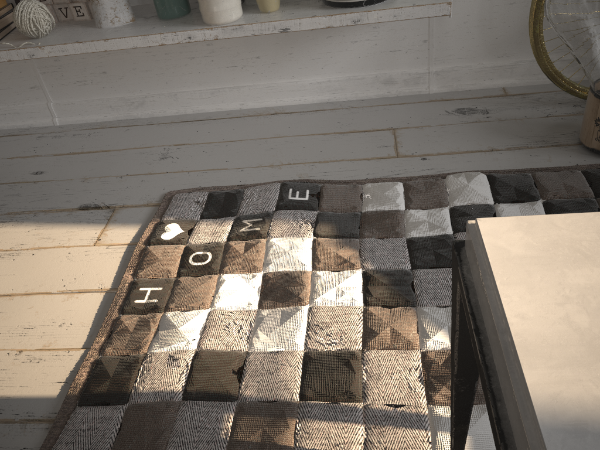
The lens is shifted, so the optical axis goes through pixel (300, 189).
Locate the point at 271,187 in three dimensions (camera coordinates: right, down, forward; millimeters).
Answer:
(-77, -6, 1398)

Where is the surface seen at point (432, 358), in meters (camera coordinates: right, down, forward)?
(0.24, 0.30, 0.92)

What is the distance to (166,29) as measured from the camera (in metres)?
1.43

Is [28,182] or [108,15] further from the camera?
[28,182]

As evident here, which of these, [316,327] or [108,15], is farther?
[108,15]

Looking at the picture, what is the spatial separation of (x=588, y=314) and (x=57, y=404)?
3.10 ft

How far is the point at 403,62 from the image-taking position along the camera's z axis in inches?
67.9

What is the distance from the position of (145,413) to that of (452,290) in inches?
24.7

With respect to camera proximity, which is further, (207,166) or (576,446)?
(207,166)

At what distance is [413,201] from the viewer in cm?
128

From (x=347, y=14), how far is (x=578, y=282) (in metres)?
1.08

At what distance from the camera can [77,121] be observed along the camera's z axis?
6.33ft

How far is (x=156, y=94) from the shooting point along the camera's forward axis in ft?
6.11

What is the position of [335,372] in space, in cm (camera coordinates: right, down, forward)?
(6, 33, 92)

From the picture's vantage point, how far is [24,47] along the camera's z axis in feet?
4.84

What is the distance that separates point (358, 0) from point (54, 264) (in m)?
1.02

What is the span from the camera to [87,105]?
190 centimetres

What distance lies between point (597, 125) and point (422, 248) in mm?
591

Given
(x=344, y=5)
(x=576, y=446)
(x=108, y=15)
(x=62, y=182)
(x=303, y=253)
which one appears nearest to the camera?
(x=576, y=446)

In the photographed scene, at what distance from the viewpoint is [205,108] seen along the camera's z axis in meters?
1.86

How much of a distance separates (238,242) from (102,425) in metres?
0.48

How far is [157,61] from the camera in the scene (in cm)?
179

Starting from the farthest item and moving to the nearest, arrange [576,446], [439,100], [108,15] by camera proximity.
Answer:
[439,100]
[108,15]
[576,446]
